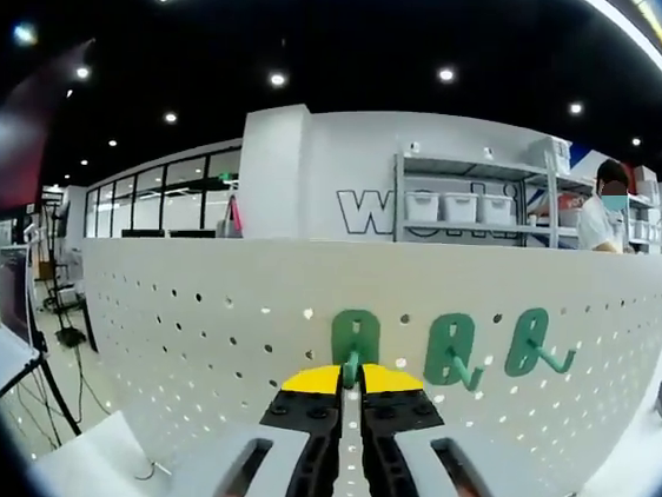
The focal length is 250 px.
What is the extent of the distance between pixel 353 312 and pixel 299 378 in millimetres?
48

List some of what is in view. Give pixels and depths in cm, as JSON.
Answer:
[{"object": "white pegboard", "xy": [183, 335], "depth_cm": 15.4}, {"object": "green hook", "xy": [355, 339], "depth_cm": 12.6}]

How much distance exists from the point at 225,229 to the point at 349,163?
1476mm

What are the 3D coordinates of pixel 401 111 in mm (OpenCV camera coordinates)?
(769, -1569, 2445)

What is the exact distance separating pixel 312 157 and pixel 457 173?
1.545 metres

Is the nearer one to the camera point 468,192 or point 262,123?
point 468,192

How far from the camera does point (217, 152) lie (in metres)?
3.379

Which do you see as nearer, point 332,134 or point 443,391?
point 443,391

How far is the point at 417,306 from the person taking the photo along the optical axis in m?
0.119

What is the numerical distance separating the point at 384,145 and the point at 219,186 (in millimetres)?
2412

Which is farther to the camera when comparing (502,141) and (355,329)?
(502,141)

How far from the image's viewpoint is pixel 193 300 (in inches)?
5.85

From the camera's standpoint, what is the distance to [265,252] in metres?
0.135

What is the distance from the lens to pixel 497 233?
2.233m

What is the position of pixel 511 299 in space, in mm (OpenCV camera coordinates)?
(97, 28, 107)

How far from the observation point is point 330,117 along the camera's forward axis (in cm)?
259.9

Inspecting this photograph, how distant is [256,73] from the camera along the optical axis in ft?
7.130

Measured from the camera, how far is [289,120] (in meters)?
2.425
